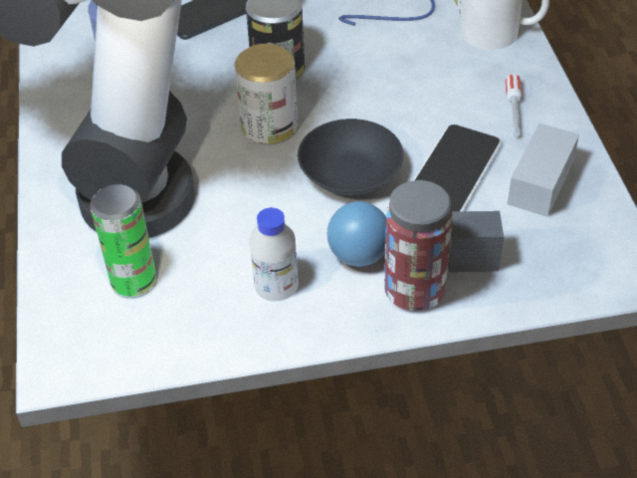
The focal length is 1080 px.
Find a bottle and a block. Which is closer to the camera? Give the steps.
Bottle: pixel (274, 256), depth ≈ 115.9 cm
Block: pixel (542, 169), depth ≈ 128.1 cm
Compare the depths: 115.9 < 128.1
Closer: bottle
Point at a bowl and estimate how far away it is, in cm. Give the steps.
Pixel: (350, 155)
Edge pixels: (298, 156), (403, 156)
Size in pixels = 403 - 298 = 105 px
Physical size ≈ 13.0 cm
Distance = focal length · physical size / size in pixels = 1080 · 13.0 / 105 = 133.7 cm
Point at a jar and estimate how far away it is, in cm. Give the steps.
Pixel: (417, 245)
Edge pixels: (385, 244), (449, 246)
Size in pixels = √((449 - 385)² + (246 - 244)²) = 64 px
Physical size ≈ 6.7 cm
Distance = focal length · physical size / size in pixels = 1080 · 6.7 / 64 = 113.1 cm
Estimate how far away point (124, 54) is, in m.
1.097
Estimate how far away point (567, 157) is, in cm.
129.4
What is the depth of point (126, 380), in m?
1.148
